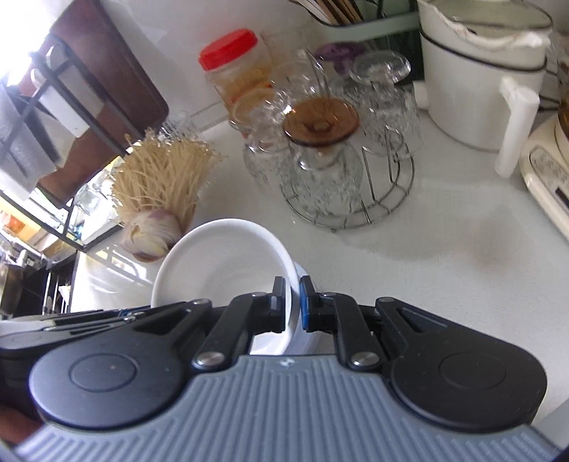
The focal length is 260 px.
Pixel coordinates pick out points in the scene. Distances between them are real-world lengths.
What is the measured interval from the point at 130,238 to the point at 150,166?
0.094m

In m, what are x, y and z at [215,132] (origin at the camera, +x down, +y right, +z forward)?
(-0.166, -0.141, 0.477)

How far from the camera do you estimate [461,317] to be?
7.69 inches

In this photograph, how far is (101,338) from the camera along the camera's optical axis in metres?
0.052

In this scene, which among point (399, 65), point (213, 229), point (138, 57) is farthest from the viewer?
point (138, 57)

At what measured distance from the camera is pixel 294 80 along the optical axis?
246 millimetres

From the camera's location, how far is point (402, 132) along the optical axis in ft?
0.794

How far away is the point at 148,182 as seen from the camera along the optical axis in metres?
0.291

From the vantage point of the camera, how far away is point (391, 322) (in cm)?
7.3

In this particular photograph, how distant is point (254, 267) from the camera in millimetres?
181

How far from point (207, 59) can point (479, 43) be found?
0.334m

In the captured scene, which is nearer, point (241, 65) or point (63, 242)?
point (241, 65)

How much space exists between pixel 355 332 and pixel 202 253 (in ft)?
0.450

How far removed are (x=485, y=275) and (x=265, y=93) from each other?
0.930ft

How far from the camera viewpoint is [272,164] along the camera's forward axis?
256 millimetres

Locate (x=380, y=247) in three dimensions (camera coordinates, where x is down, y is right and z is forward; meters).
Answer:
(0.031, 0.095, 0.262)

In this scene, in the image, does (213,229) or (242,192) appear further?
(242,192)

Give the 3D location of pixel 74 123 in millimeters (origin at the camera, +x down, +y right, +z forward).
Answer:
(-134, -302, 261)

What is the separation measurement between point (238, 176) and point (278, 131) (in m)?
0.179

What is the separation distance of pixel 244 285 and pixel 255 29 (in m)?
0.388

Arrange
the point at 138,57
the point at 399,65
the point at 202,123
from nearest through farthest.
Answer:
the point at 399,65, the point at 138,57, the point at 202,123

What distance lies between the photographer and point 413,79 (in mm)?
331

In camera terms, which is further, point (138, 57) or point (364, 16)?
point (138, 57)
